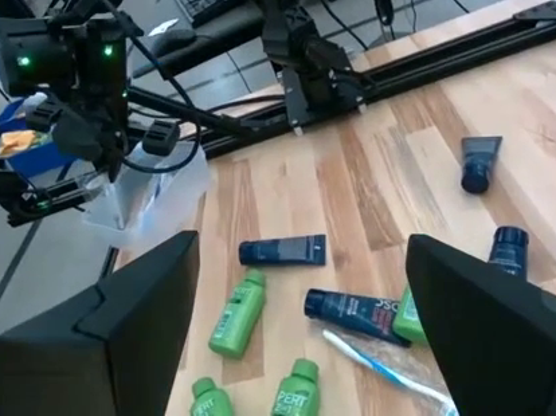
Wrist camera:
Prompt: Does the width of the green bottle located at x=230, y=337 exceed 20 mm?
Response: Yes

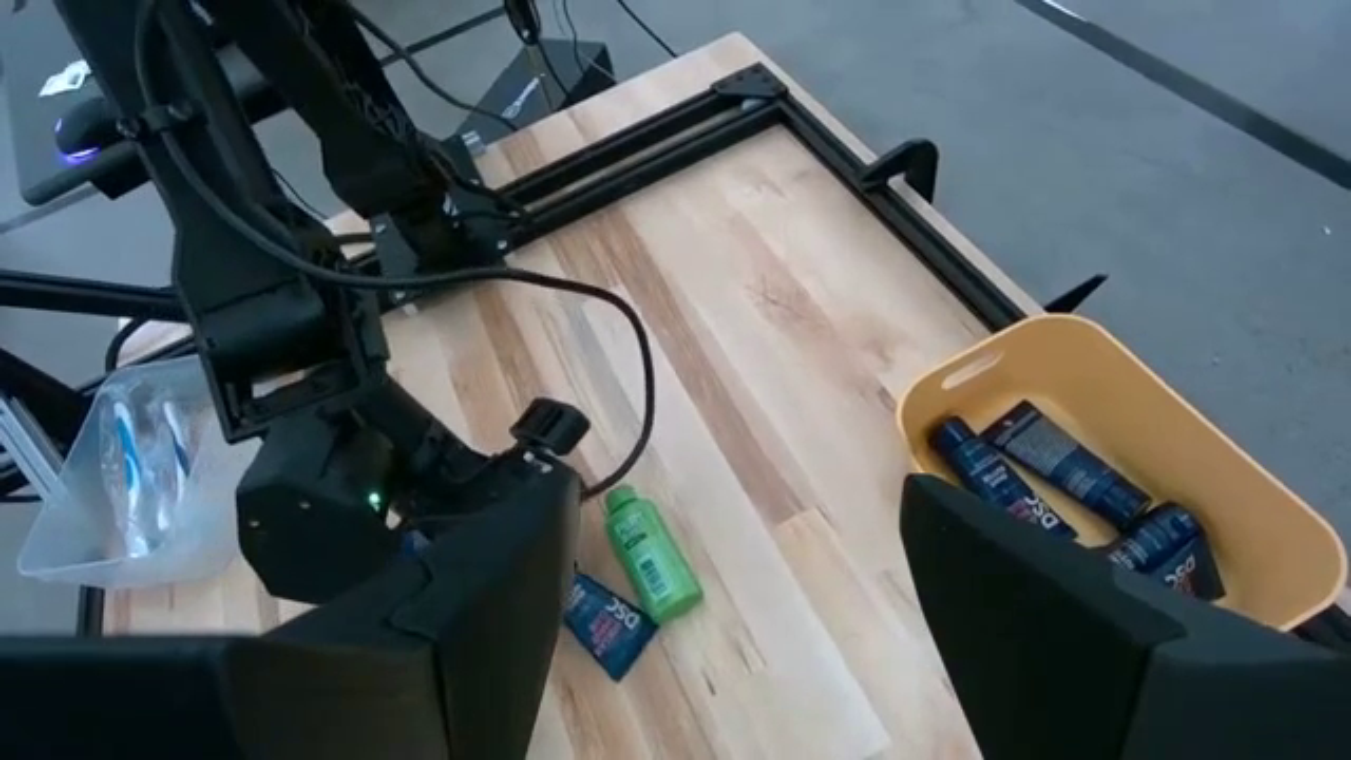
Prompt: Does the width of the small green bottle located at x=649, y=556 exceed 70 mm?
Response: No

